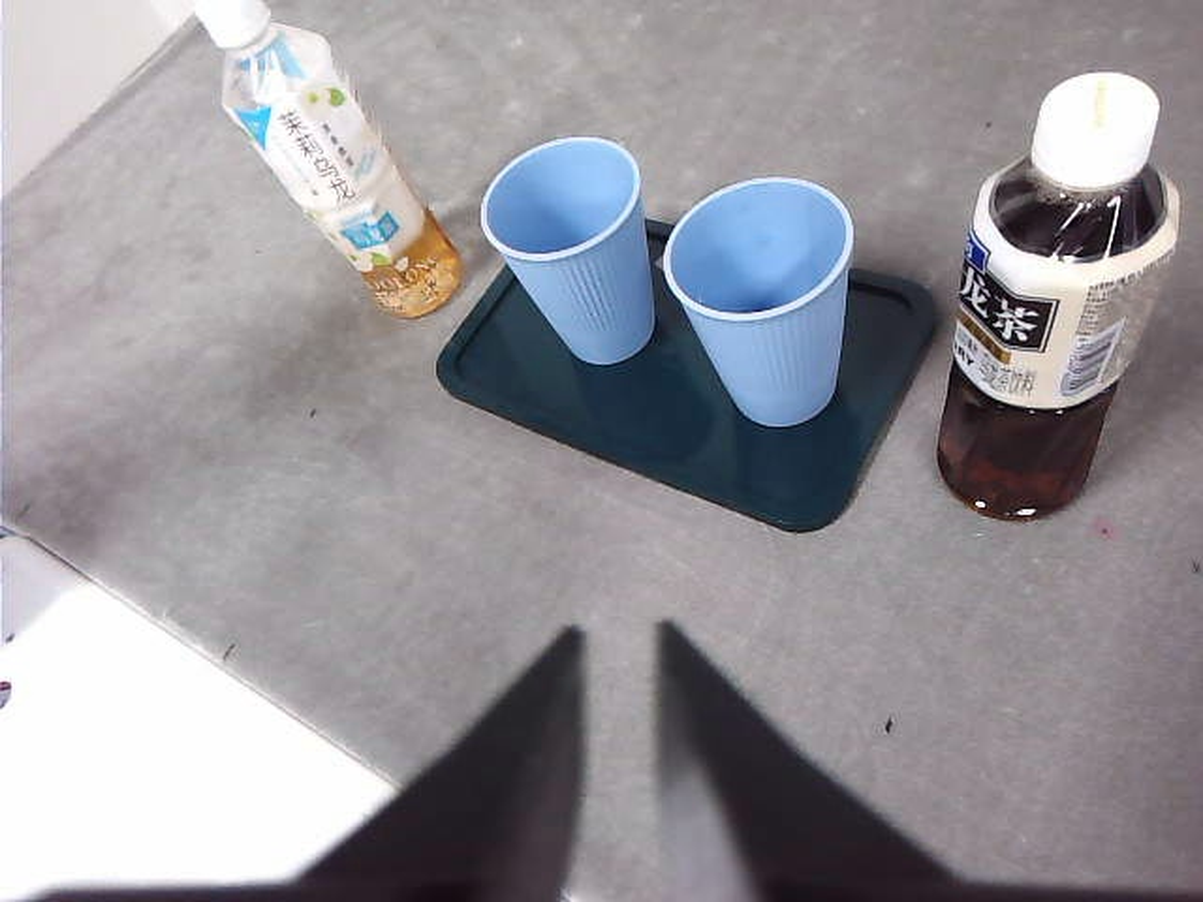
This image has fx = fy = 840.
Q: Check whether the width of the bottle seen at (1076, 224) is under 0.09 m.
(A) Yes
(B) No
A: (A)
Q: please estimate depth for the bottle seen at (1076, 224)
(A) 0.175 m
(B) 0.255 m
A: (B)
